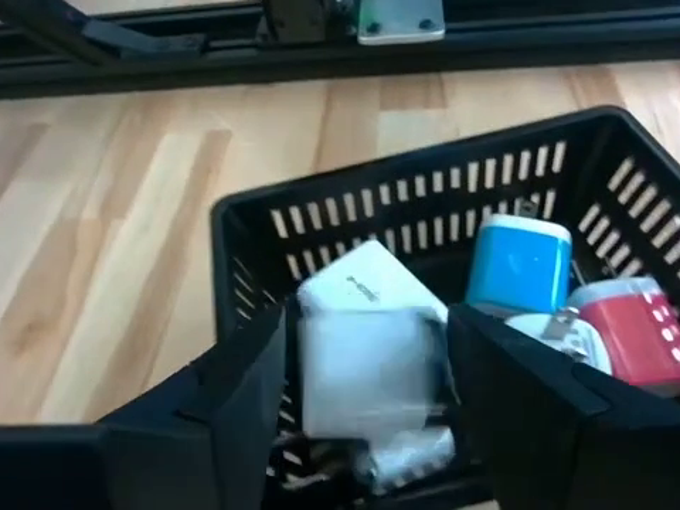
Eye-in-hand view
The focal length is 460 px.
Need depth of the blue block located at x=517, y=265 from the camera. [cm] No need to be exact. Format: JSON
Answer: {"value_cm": 15}
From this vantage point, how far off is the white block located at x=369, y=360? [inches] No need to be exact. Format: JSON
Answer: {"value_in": 5}
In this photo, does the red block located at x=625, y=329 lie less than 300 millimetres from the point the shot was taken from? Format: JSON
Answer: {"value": true}
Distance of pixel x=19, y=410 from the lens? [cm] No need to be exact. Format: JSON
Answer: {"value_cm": 19}
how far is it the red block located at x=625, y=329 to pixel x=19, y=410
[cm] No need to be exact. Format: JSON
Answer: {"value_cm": 23}
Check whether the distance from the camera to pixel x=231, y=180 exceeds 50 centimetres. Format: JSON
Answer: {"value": false}
